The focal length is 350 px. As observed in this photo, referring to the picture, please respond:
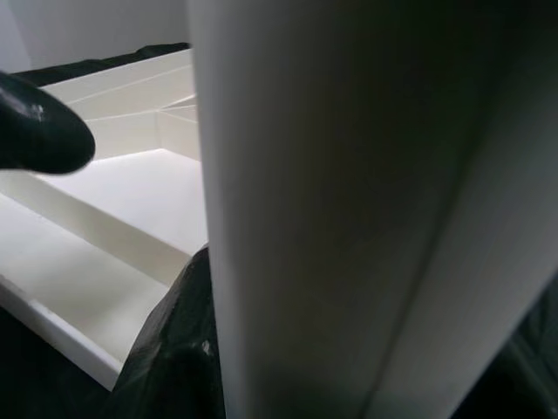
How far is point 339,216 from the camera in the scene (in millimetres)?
48

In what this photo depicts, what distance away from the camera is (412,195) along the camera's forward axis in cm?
4.5

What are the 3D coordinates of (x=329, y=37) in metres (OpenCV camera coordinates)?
(0.006, -0.019, 0.040)

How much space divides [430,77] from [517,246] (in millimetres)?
31

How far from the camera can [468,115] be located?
40 mm

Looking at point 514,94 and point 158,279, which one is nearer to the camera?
point 514,94

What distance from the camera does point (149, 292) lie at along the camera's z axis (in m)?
0.151

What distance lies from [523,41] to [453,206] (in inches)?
0.78

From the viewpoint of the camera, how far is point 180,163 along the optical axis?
9.81 inches

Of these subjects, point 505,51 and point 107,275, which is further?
point 107,275

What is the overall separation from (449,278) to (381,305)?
11mm

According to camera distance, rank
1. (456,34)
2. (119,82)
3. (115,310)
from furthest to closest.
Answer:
(119,82), (115,310), (456,34)

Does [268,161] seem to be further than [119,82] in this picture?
No

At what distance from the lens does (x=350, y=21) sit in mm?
39

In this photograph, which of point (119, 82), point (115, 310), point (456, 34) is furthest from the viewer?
point (119, 82)

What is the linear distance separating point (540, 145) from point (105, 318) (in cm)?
14.8

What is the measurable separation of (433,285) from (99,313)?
0.132m

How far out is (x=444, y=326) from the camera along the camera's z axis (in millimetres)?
56

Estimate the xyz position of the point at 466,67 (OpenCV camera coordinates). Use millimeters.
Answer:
(20, -15, 38)

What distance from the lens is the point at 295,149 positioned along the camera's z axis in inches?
1.85

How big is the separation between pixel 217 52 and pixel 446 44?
2.9 centimetres

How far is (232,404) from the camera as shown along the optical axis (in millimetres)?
69

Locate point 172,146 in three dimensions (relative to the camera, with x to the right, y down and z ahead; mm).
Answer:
(-80, -44, 264)
